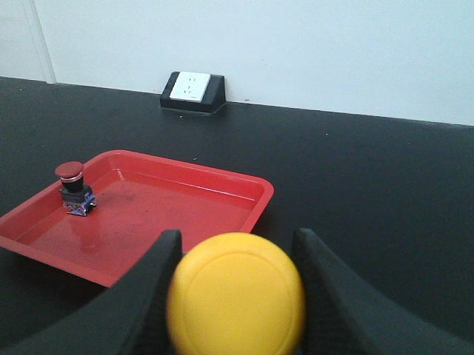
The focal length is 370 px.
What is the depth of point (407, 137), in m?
0.757
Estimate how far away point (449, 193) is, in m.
0.587
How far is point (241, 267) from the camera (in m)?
0.101
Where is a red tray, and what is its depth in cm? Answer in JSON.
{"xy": [149, 195], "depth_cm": 60.0}
